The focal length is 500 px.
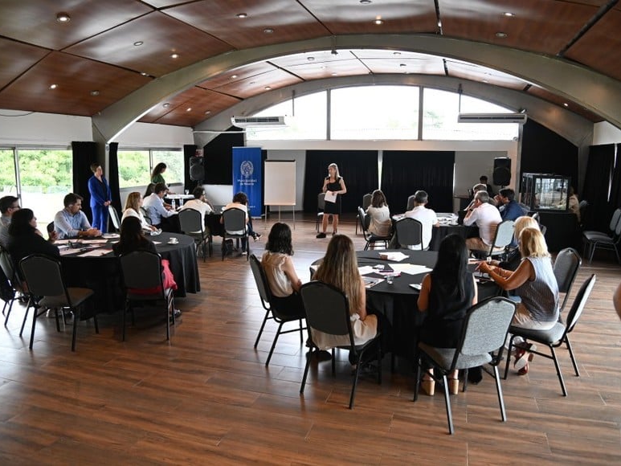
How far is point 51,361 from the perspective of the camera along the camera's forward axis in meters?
4.22

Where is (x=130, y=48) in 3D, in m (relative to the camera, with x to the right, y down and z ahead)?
(-2.75, -2.82, 7.61)

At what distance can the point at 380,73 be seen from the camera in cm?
1303

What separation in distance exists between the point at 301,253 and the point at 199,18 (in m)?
4.18

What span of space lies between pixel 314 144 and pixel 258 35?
581cm

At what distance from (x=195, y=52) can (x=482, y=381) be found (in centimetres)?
722

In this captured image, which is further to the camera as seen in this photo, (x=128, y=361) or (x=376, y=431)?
(x=128, y=361)

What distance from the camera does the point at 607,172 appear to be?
1009cm

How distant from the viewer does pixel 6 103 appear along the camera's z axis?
8451 mm

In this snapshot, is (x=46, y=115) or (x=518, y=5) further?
(x=46, y=115)

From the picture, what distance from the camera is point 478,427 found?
10.5 ft

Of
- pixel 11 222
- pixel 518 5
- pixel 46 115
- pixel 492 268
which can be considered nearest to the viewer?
pixel 492 268

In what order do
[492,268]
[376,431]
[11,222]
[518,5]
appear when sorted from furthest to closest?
1. [518,5]
2. [11,222]
3. [492,268]
4. [376,431]

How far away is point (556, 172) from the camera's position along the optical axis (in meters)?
11.9

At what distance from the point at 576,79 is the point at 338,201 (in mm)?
5034

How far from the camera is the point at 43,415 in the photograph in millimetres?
3346

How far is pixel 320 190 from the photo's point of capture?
605 inches

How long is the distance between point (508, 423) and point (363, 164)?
1245cm

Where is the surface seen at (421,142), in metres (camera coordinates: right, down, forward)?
(2.93, -2.39, 13.11)

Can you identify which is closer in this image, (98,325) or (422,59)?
(98,325)

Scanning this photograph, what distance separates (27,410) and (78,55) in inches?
227

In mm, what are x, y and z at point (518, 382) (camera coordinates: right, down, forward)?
(1606, 1150, 3825)

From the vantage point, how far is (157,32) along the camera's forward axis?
282 inches
